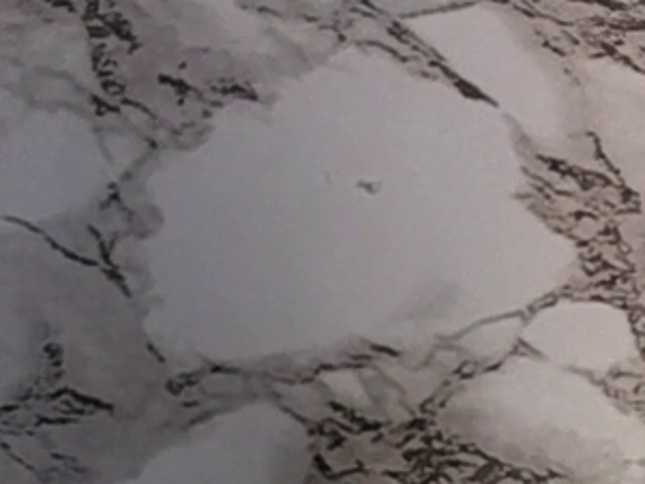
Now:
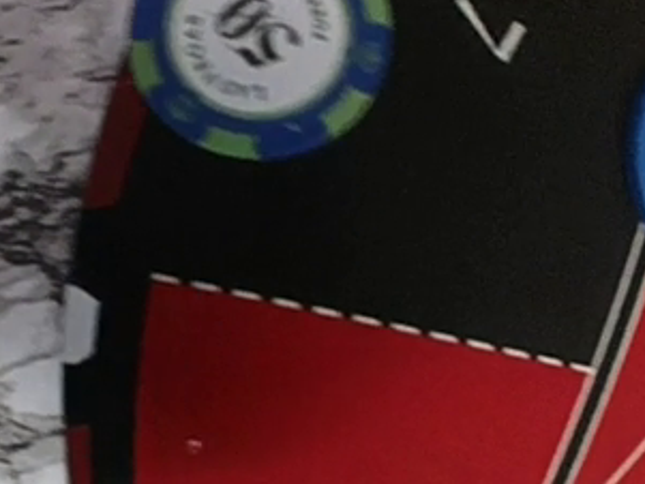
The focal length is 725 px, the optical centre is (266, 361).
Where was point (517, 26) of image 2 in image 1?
out of view
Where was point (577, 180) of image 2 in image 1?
out of view
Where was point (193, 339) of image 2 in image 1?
out of view
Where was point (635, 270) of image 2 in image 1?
out of view
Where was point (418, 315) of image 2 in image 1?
out of view
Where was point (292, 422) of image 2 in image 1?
out of view
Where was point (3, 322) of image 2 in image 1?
out of view
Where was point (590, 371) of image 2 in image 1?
out of view
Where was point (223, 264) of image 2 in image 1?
out of view
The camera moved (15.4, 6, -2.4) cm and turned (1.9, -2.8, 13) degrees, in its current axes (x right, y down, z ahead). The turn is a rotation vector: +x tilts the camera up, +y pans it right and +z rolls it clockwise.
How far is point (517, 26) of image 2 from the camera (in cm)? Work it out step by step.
In image 1: out of view, so can't triangulate
Depth by eye ≈ 11.8 cm
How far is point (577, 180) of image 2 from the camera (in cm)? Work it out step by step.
In image 1: out of view, so can't triangulate
Depth by eye ≈ 12.6 cm
